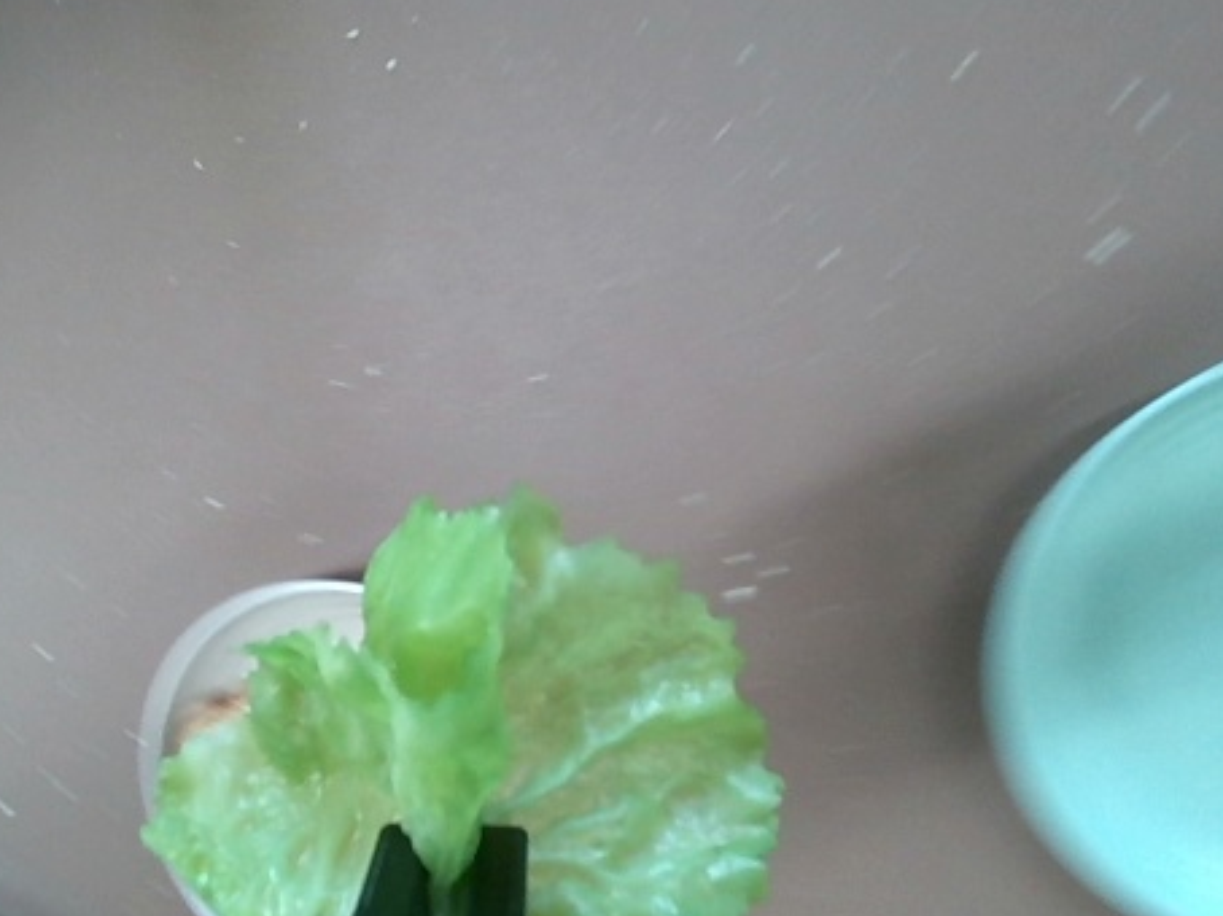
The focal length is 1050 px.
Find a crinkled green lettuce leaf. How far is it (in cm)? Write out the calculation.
Pixel: (540, 682)
Edges: (186, 744), (763, 741)
Apparent size = √((763 - 186)² + (744 - 741)²) = 577 px
Physical size ≈ 9.7 cm
Distance from the camera = focal length × physical size / apparent size = 1050 × 9.7 / 577 = 17.7 cm
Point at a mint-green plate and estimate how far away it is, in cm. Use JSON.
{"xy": [1186, 607], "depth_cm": 32.5}
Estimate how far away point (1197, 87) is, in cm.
29.8
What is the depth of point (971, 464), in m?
0.341
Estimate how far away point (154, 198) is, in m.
0.419
